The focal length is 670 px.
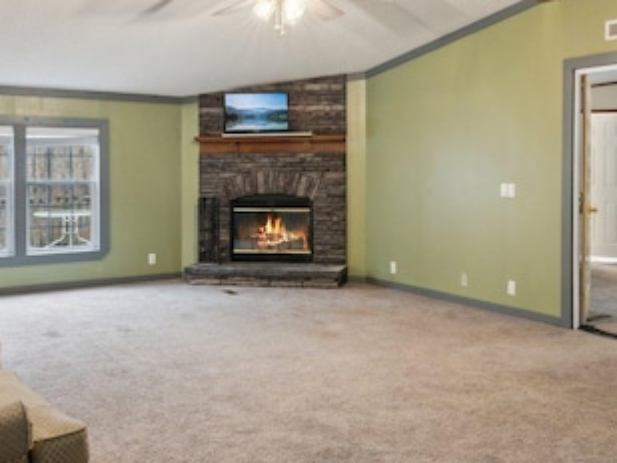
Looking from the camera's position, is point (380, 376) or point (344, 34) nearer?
point (380, 376)

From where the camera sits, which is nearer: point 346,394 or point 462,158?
point 346,394

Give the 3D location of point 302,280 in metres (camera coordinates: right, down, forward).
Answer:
(-0.06, 0.53, 7.44)

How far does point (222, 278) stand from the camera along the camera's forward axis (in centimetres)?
766

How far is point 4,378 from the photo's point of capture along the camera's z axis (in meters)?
2.76

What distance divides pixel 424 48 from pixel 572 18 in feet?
5.96

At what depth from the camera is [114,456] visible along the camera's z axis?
9.92ft

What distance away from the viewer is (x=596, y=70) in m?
5.17

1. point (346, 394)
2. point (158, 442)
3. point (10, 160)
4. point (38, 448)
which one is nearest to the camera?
point (38, 448)

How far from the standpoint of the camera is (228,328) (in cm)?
550

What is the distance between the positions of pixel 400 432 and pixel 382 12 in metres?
3.65

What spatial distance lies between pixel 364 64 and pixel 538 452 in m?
5.26

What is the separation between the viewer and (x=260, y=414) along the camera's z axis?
11.6 feet

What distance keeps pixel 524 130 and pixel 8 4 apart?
163 inches

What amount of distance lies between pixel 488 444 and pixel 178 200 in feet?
19.4

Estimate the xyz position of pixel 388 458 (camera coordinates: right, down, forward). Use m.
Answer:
(0.35, 0.99, 2.97)

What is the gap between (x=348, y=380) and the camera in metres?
4.10

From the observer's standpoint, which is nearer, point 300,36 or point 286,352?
point 286,352

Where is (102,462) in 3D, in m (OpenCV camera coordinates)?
(-0.89, 0.99, 2.96)

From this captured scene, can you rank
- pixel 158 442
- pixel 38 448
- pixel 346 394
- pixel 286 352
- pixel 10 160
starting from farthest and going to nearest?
pixel 10 160 > pixel 286 352 > pixel 346 394 > pixel 158 442 > pixel 38 448

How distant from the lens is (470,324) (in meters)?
5.59

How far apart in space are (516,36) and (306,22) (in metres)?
1.81

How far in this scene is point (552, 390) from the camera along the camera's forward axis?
3.87 m
